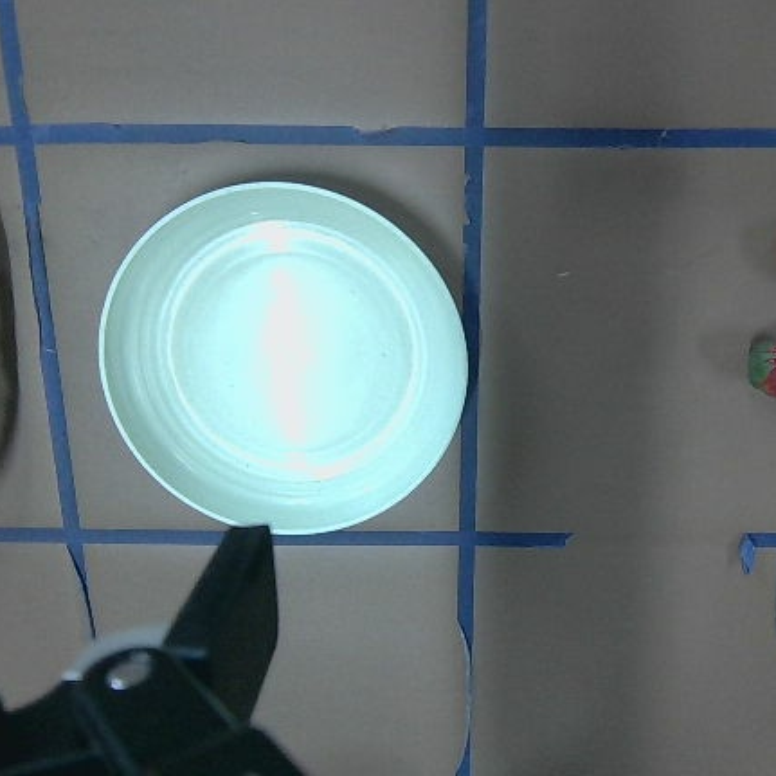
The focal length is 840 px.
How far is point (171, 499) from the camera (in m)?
0.501
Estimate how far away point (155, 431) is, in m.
0.471
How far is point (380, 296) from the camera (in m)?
0.455
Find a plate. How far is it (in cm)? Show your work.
Location: (283, 342)
Endpoints: (99, 357), (465, 357)
Apparent size = 465 - 99 = 366 px
Real size ≈ 19.6 cm
Distance = focal length · real size / apparent size = 840 · 19.6 / 366 = 45.0 cm
